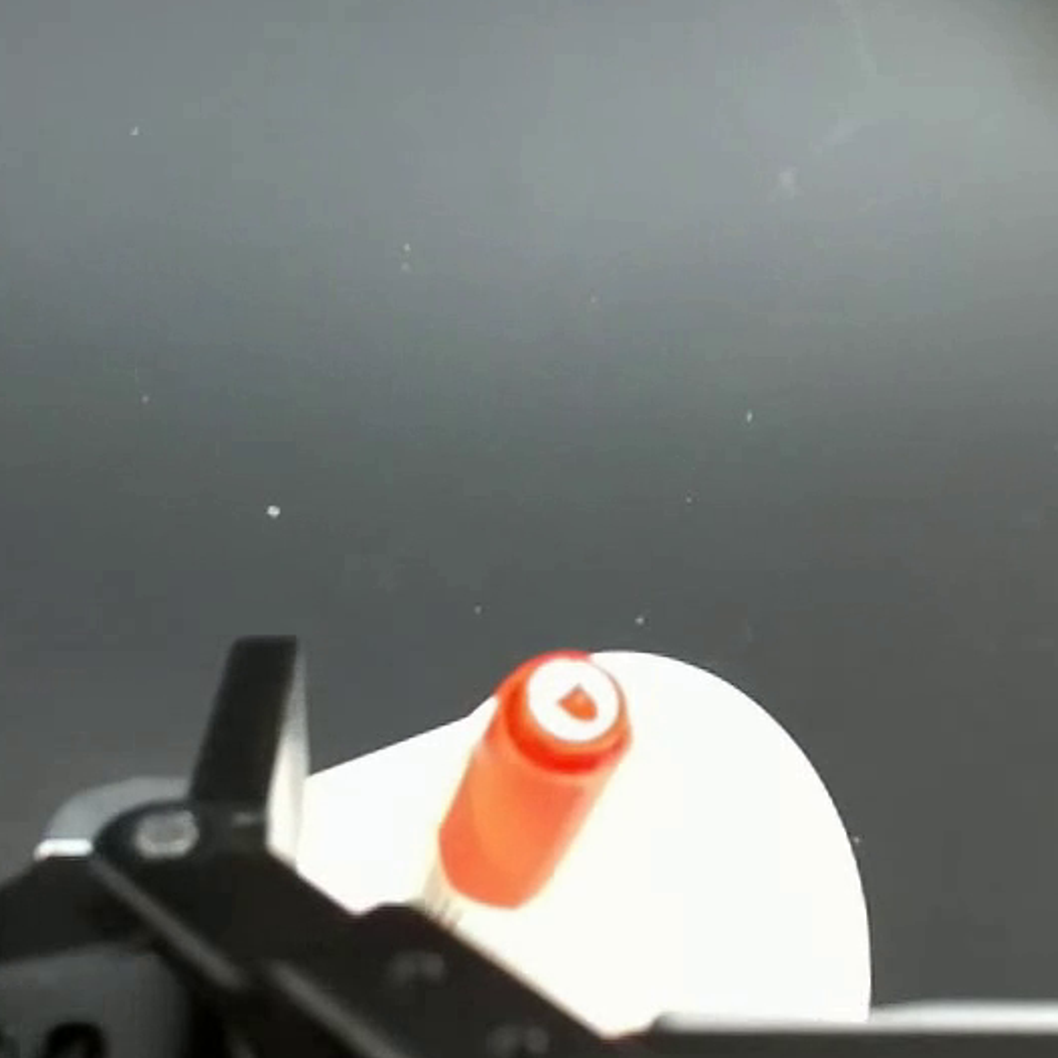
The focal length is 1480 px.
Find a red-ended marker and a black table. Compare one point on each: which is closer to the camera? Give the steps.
Red-ended marker: pixel (524, 797), depth ≈ 18.9 cm
Black table: pixel (144, 301), depth ≈ 31.0 cm
Depths: 18.9 < 31.0
Closer: red-ended marker
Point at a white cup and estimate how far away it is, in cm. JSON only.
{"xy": [736, 863], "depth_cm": 22.8}
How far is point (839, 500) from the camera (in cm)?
40.6
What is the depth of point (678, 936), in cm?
22.2
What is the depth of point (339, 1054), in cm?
8.7
